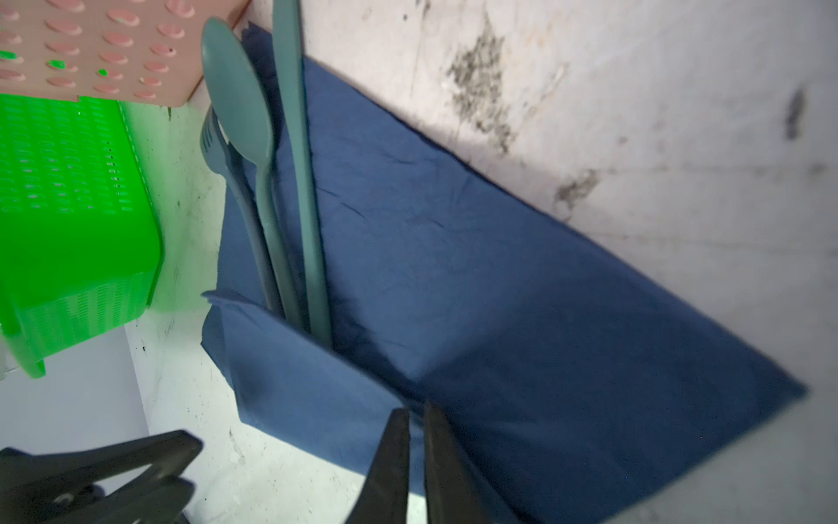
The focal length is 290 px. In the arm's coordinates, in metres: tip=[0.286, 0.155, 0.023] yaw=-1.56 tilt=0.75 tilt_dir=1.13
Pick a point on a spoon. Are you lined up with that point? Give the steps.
Spoon: at (237, 95)
Going straight down, the gripper lands at: (411, 421)
Offset right in the picture ≈ -0.085 m
Offset up in the picture ≈ 0.106 m
Picture right, in the arm's axes = (cos(yaw), sin(yaw)) = (cos(-1.56), sin(-1.56)) = (0.011, -1.000)
Picture up, in the arm's axes = (-sin(yaw), cos(yaw)) = (1.000, 0.011)
Move = offset right × picture right + offset up × picture up = -0.085 × (0.011, -1.000) + 0.106 × (1.000, 0.011) = (0.105, 0.086) m
Goal = tip + move = (0.286, 0.155) + (0.105, 0.086) = (0.391, 0.241) m
Length of the move = √(0.105² + 0.086²) = 0.136 m
Lined up (within 0.02 m)? 0.136 ≥ 0.02, so no
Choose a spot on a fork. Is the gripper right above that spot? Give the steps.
Fork: at (222, 157)
Going straight down, the gripper lands at: (411, 421)
Offset right in the picture ≈ -0.108 m
Offset up in the picture ≈ 0.084 m
Picture right, in the arm's axes = (cos(yaw), sin(yaw)) = (cos(-1.56), sin(-1.56)) = (0.011, -1.000)
Picture up, in the arm's axes = (-sin(yaw), cos(yaw)) = (1.000, 0.011)
Move = offset right × picture right + offset up × picture up = -0.108 × (0.011, -1.000) + 0.084 × (1.000, 0.011) = (0.083, 0.109) m
Goal = tip + move = (0.286, 0.155) + (0.083, 0.109) = (0.369, 0.264) m
Length of the move = √(0.083² + 0.109²) = 0.137 m
Lined up (within 0.02 m)? 0.137 ≥ 0.02, so no
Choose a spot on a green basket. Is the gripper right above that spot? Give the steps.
Green basket: at (80, 232)
Going straight down, the gripper lands at: (411, 421)
Offset right in the picture ≈ -0.289 m
Offset up in the picture ≈ 0.044 m
Picture right, in the arm's axes = (cos(yaw), sin(yaw)) = (cos(-1.56), sin(-1.56)) = (0.011, -1.000)
Picture up, in the arm's axes = (-sin(yaw), cos(yaw)) = (1.000, 0.011)
Move = offset right × picture right + offset up × picture up = -0.289 × (0.011, -1.000) + 0.044 × (1.000, 0.011) = (0.041, 0.289) m
Goal = tip + move = (0.286, 0.155) + (0.041, 0.289) = (0.327, 0.444) m
Length of the move = √(0.041² + 0.289²) = 0.292 m
Lined up (within 0.02 m)? 0.292 ≥ 0.02, so no
